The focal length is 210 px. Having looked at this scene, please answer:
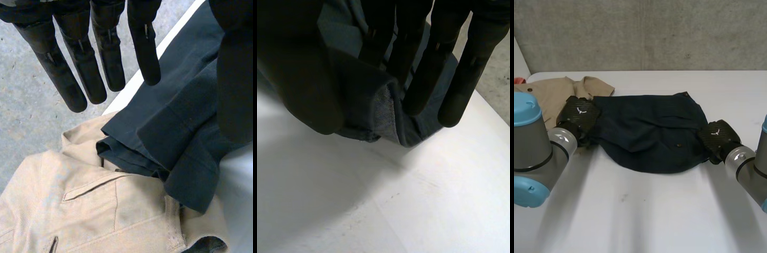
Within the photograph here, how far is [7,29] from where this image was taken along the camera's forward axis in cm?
53.3

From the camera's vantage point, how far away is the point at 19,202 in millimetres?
278

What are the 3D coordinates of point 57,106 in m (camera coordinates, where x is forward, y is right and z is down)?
(0.603, -0.196, -0.056)

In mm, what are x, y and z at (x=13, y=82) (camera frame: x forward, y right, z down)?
(555, -291, -114)

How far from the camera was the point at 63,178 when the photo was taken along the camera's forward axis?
26.1cm

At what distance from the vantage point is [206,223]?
0.458 feet

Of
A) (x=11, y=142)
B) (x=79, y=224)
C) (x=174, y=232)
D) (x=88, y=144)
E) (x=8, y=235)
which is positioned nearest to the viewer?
(x=174, y=232)

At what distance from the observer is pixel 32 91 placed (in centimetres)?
57.5

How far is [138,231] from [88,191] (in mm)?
88

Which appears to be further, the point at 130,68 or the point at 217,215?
the point at 130,68

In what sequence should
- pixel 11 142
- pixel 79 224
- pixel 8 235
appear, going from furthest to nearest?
pixel 11 142
pixel 8 235
pixel 79 224

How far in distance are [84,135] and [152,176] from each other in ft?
0.736

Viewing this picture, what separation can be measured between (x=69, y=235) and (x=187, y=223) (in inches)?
4.39

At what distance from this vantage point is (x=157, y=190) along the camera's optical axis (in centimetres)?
18.4

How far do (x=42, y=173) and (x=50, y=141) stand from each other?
0.343 m

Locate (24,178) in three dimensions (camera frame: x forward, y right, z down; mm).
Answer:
(300, -144, 74)

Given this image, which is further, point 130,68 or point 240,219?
point 130,68

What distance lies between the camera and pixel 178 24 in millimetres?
675

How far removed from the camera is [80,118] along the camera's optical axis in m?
0.633

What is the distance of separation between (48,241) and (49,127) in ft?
1.455

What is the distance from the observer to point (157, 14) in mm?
674

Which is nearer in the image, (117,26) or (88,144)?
(88,144)

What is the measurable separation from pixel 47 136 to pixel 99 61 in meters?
0.270
